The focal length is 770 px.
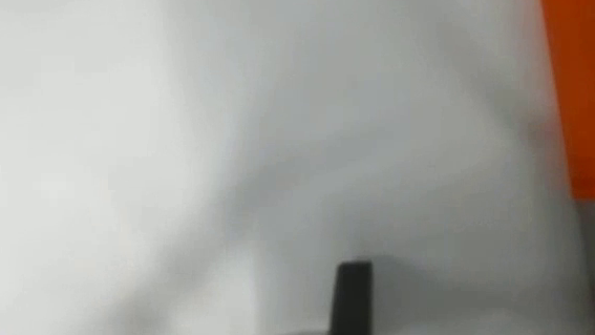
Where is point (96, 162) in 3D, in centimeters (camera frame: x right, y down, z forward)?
(-4.0, -0.1, 16.0)

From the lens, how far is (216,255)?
6.44 inches

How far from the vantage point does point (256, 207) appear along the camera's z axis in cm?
16.1

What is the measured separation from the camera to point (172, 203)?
16.1 cm

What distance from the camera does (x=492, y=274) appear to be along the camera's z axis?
6.42 inches

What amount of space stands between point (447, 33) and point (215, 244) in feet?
0.211

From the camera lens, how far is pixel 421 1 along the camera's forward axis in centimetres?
15.1

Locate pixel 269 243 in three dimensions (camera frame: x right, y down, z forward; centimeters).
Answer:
(-0.6, 1.6, 16.3)

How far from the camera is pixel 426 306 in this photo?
16.5 cm

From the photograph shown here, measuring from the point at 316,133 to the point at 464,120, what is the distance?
3.0cm

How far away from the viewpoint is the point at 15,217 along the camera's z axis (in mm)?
163

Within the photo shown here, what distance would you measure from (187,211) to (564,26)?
83 mm

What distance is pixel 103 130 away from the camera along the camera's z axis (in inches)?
6.25

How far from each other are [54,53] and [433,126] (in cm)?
7.5

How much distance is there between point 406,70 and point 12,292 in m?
0.094

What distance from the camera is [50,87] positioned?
157mm

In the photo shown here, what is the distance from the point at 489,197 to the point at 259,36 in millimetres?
58

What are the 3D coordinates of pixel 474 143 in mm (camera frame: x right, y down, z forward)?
(37, -5, 157)
